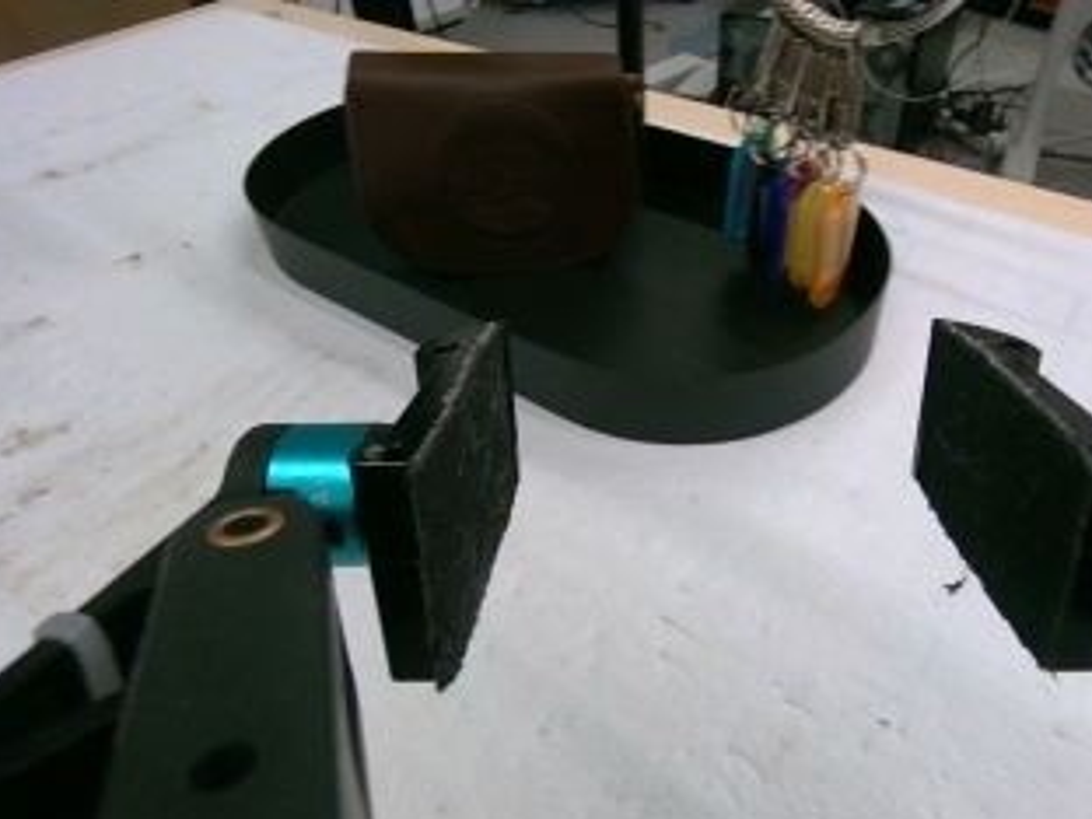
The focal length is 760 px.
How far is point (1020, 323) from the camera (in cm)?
29.6
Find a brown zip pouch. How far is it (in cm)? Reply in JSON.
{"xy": [491, 131], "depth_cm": 28.3}
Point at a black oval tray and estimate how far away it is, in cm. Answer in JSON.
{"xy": [666, 355], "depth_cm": 28.4}
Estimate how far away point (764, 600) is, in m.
0.211
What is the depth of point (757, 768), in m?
0.179
